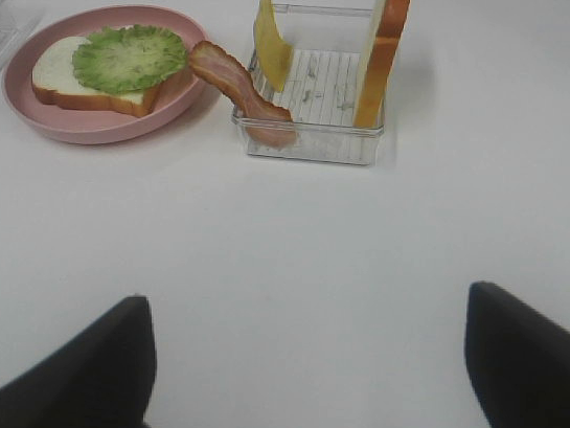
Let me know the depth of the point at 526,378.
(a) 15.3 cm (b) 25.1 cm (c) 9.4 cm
c
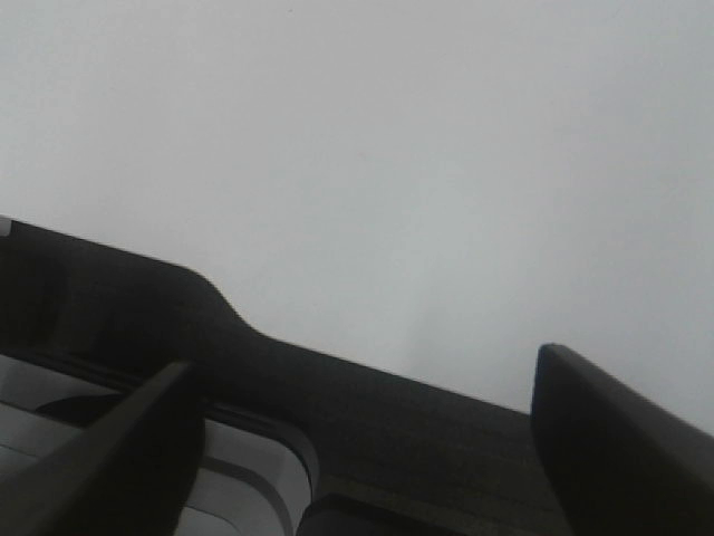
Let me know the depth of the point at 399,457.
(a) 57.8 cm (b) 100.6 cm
b
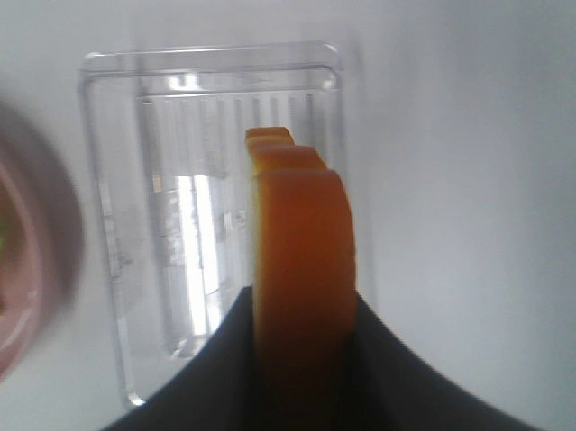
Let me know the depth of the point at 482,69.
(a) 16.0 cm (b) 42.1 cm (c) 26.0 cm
c
